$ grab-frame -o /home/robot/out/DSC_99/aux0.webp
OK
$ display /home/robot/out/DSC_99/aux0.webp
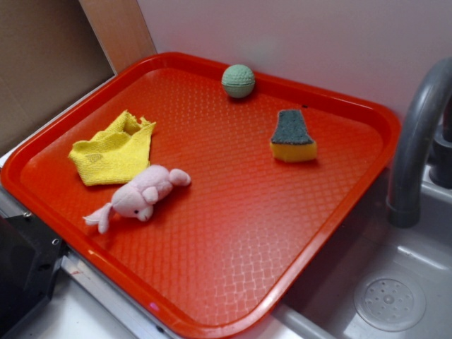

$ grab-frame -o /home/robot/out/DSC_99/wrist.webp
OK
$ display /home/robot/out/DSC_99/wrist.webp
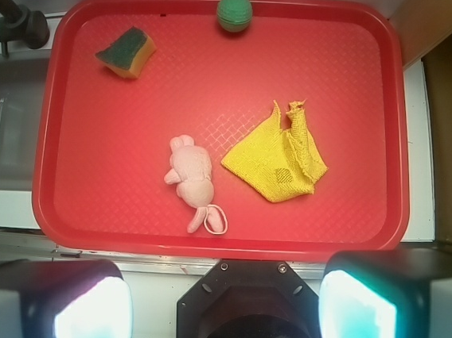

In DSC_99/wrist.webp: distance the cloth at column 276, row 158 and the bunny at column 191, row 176 0.098 metres
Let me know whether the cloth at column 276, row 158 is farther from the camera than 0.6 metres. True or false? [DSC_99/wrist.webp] False
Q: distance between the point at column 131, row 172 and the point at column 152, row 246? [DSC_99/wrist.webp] 0.089 metres
